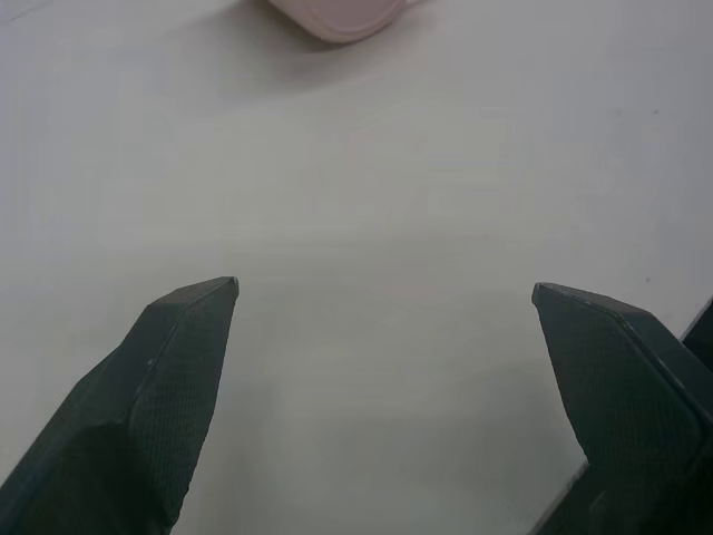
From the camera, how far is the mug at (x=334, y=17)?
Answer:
Around 17.8 cm.
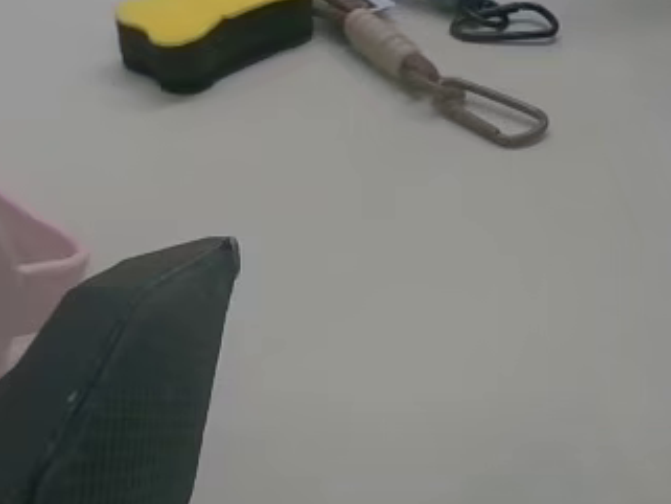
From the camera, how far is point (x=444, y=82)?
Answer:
Around 26.3 cm.
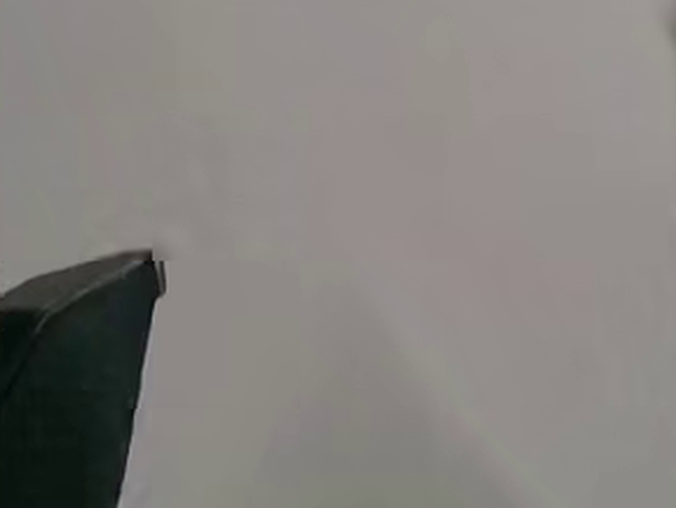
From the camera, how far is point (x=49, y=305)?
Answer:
Around 8.0 cm.
